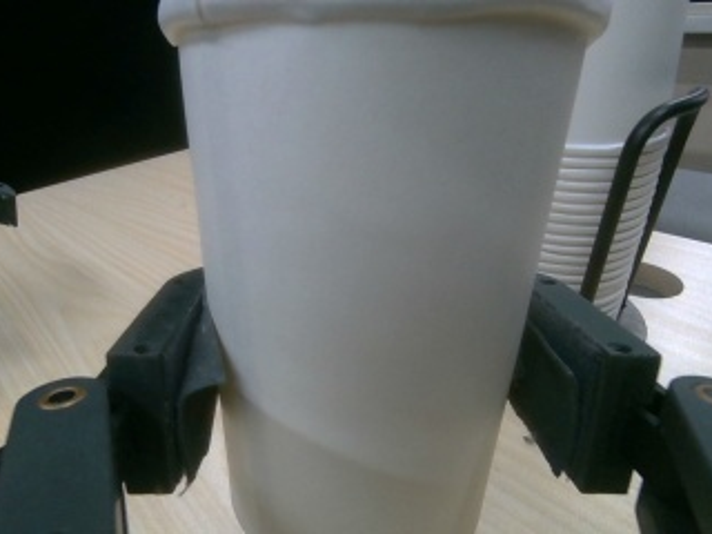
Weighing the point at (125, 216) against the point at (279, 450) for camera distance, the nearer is the point at (279, 450).
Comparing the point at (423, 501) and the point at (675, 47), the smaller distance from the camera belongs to the point at (423, 501).
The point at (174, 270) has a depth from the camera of 14 in.
